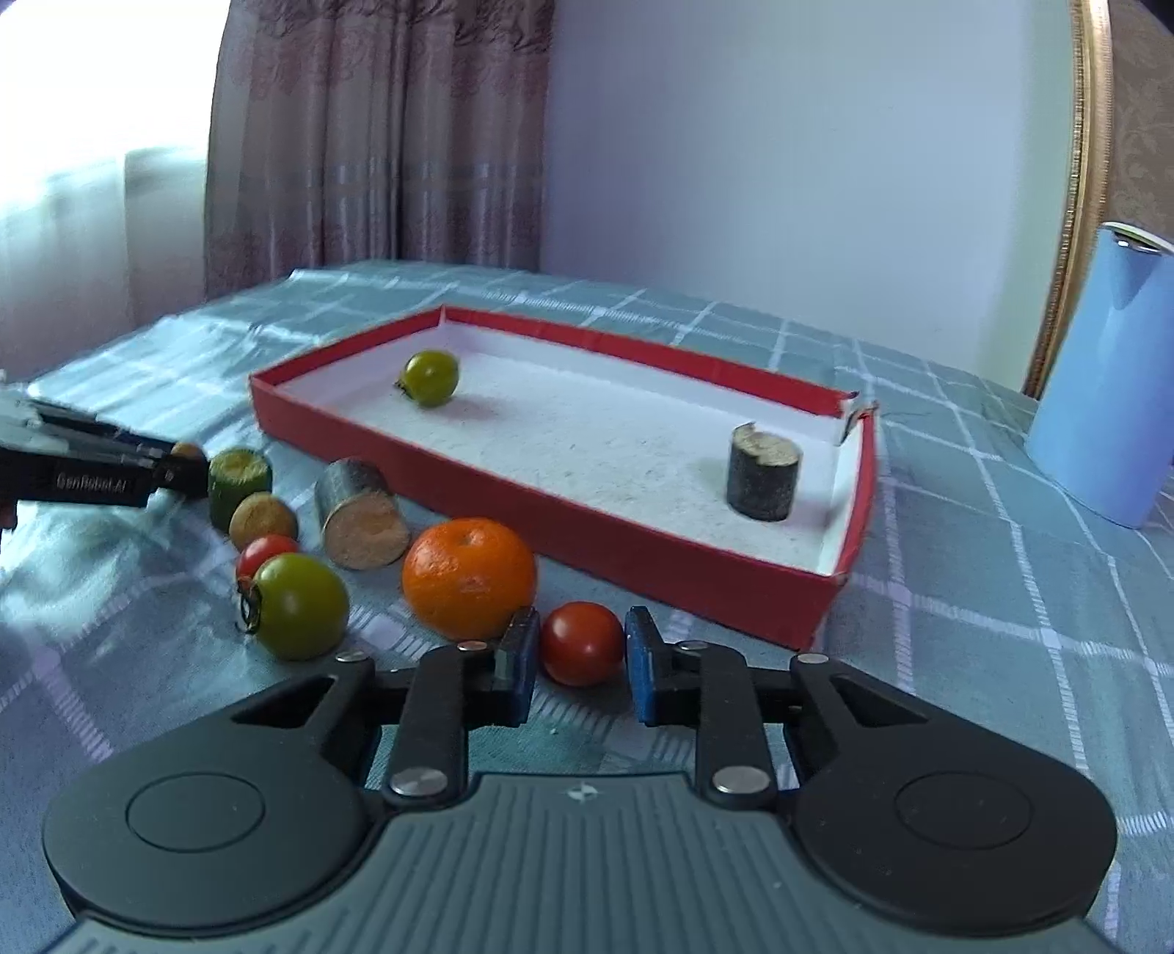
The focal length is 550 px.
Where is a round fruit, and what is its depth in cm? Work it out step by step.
Position in the image: (470, 571)
Opposite edges: (424, 622), (512, 531)
Span in the image = sqrt((512 - 424)**2 + (622 - 531)**2) = 127 px
True span ~ 4.2 cm
Depth = focal length * true span / span in the image = 550 * 4.2 / 127 = 18.2 cm
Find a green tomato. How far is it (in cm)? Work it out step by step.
Position in the image: (430, 376)
Opposite edges: (417, 403), (443, 350)
Span in the image = sqrt((443 - 417)**2 + (403 - 350)**2) = 59 px
True span ~ 3.6 cm
Depth = focal length * true span / span in the image = 550 * 3.6 / 59 = 33.6 cm
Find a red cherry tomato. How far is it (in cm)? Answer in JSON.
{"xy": [580, 643], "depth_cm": 13.1}
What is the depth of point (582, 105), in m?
1.145
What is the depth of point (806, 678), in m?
0.080
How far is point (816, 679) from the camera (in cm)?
8.0
